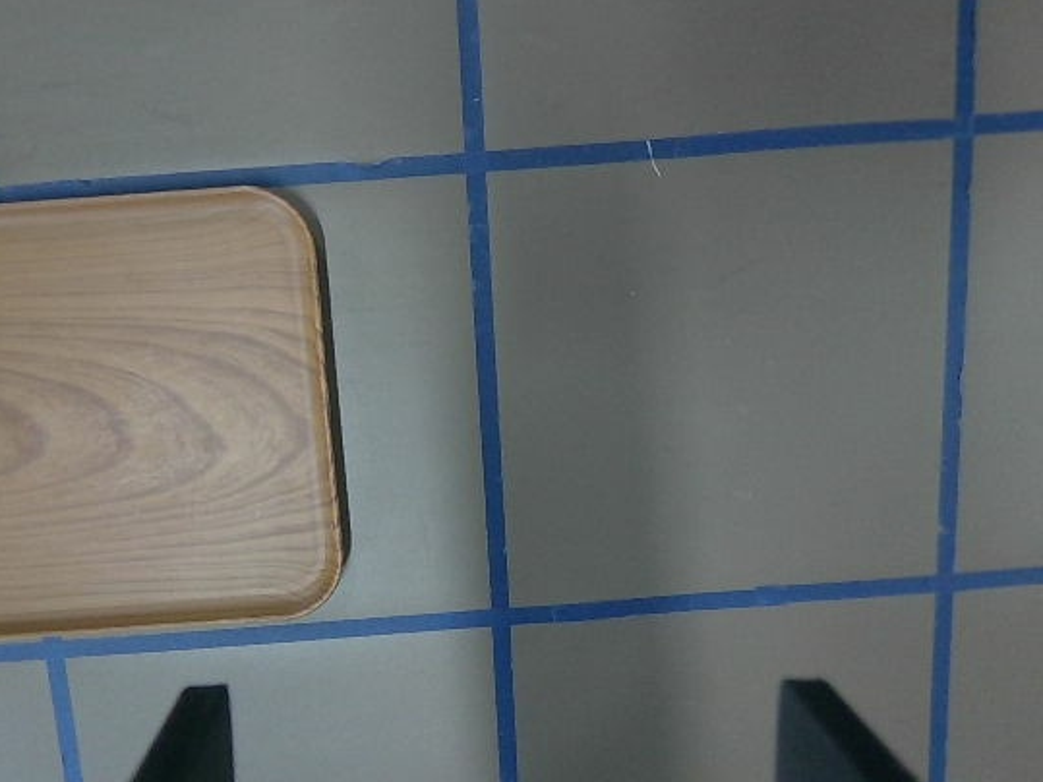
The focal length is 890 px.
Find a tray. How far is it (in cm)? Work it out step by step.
Position in the image: (68, 432)
Opposite edges: (49, 202), (76, 627)
Size in the image = √((76 - 49)² + (627 - 202)²) = 426 px
True size ≈ 22.3 cm
Depth = focal length × true size / size in the image = 890 × 22.3 / 426 = 46.6 cm
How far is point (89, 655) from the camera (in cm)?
48.3
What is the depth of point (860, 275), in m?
0.452
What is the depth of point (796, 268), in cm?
45.1
